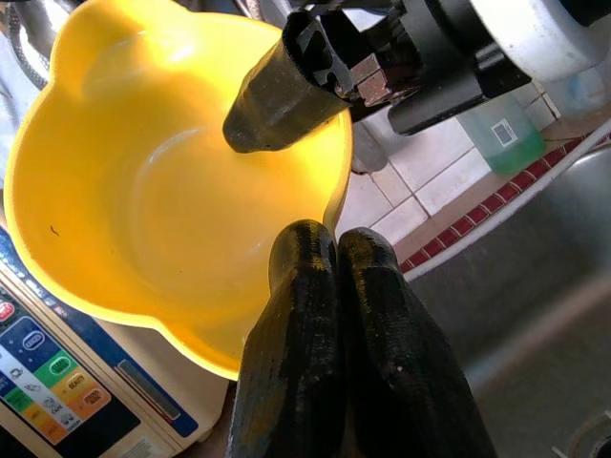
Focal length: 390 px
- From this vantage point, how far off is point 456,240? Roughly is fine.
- 16in.
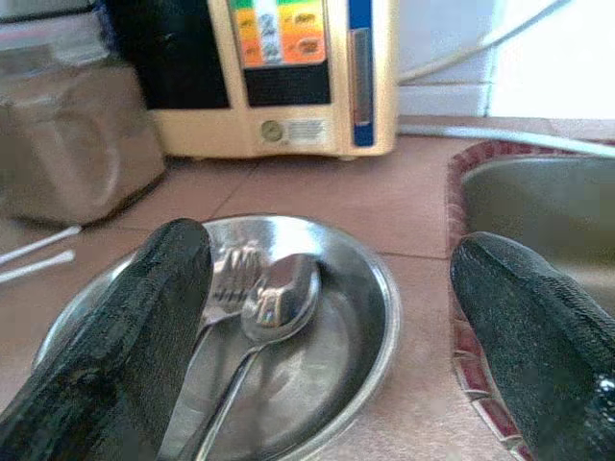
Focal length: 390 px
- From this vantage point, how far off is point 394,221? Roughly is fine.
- 11in.
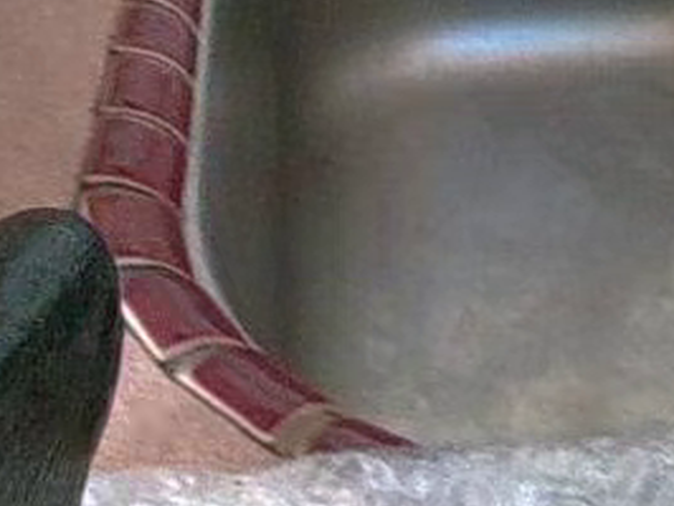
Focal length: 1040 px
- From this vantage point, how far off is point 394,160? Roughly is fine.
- 16in.
